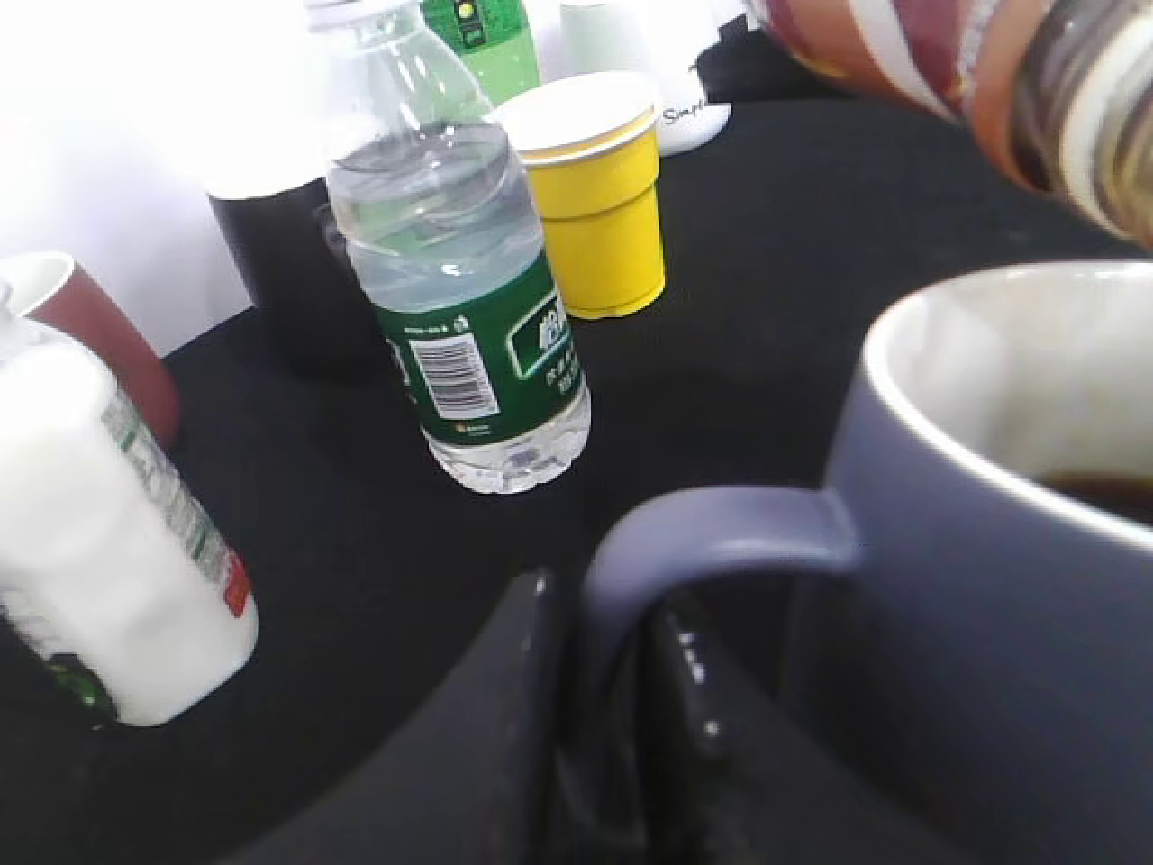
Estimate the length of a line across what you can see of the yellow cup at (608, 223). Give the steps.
Physical size ≈ 10.3 cm
Edges: (572, 79), (631, 313)
Size in pixels = √((631 - 572)² + (313 - 79)²) = 241 px
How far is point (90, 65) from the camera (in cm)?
39.2
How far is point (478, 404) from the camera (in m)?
0.278
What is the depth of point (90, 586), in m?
0.226
